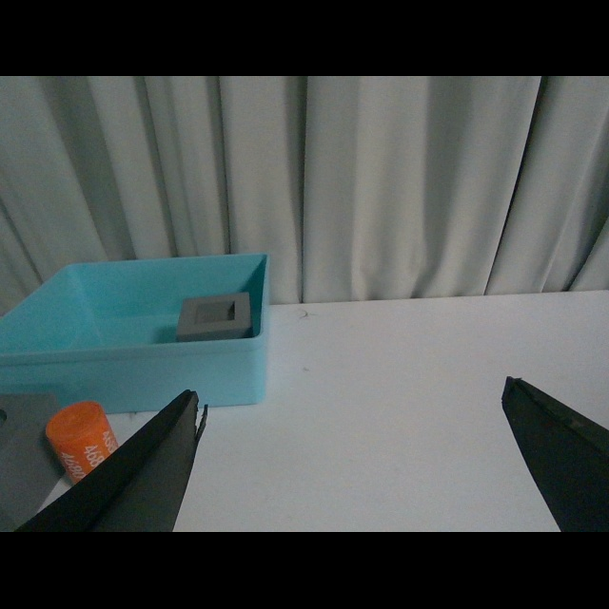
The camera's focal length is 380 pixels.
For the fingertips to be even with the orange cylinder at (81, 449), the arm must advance 146 mm.
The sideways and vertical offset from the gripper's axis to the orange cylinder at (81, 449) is 204 mm left and 202 mm down.
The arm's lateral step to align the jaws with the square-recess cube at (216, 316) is 124 mm left.
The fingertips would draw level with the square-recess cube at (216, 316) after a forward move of 343 mm.
